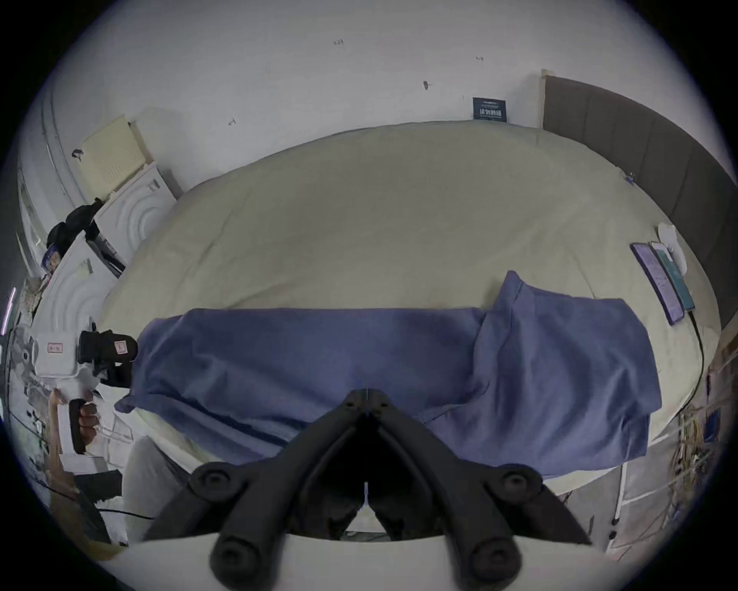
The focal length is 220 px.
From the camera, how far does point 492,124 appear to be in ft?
2.059

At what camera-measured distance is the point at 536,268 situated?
0.674ft

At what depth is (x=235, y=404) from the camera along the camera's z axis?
178mm

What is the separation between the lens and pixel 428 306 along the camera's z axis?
20.9 centimetres

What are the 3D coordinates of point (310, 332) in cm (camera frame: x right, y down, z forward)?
(-5.8, 3.6, 21.1)

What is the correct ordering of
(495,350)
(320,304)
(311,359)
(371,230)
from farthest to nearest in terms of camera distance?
1. (371,230)
2. (320,304)
3. (311,359)
4. (495,350)

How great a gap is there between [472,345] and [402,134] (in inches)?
28.40

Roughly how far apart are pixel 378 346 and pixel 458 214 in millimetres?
219

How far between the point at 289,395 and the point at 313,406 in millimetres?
25

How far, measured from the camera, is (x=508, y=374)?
154 millimetres

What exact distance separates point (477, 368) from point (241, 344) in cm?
23.6

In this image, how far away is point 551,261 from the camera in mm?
205

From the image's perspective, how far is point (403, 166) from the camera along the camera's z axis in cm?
40.7

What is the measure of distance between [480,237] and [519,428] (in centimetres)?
21.7

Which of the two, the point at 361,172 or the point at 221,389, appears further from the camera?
the point at 361,172

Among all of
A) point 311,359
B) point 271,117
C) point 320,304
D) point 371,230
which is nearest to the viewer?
point 311,359

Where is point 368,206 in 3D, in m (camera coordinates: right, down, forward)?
(-0.002, -0.142, 0.327)

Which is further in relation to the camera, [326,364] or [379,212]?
[379,212]

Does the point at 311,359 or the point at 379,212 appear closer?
the point at 311,359

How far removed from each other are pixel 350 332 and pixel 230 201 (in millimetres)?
589

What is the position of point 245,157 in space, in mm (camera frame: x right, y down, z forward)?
(-682, -761, 921)

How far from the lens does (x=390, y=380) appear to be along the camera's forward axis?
0.563 ft

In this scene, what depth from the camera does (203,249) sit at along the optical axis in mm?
378
